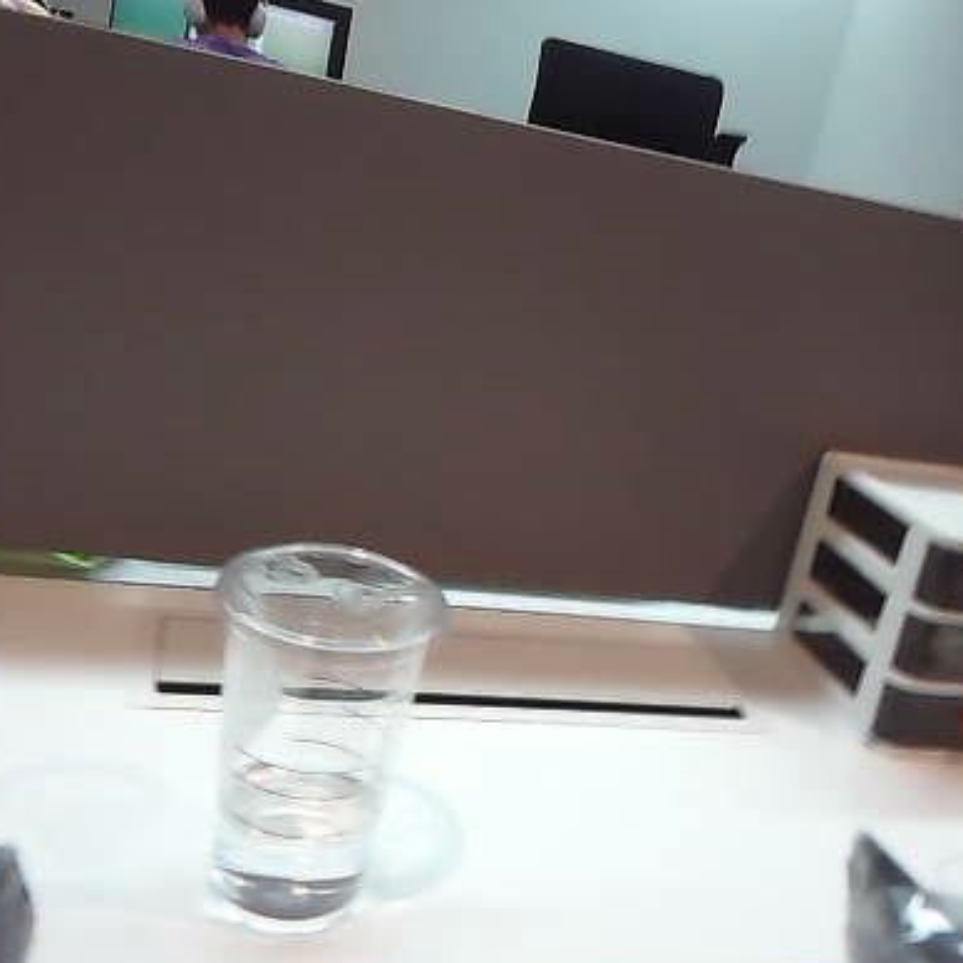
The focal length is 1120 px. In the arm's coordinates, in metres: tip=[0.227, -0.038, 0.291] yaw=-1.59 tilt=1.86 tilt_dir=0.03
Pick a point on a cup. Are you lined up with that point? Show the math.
Cup: at (321, 735)
Spot straight below the gripper: below the picture
Error right in the picture: about -0.049 m
Error up in the picture: about 0.323 m
Picture right, in the arm's axes = (cos(yaw), sin(yaw)) = (cos(-1.59), sin(-1.59)) = (-0.019, -1.000)
Picture up, in the arm's axes = (-sin(yaw), cos(yaw)) = (1.000, -0.019)
Move = error right * picture right + error up * picture up = -0.049 * (-0.019, -1.000) + 0.323 * (1.000, -0.019) = (0.324, 0.043) m
Target = tip + move = (0.227, -0.038) + (0.324, 0.043) = (0.551, 0.005) m
Distance to move = sqrt(0.324^2 + 0.043^2) = 0.327 m
Lined up (within 0.02 m)? 0.327 >= 0.02, so no
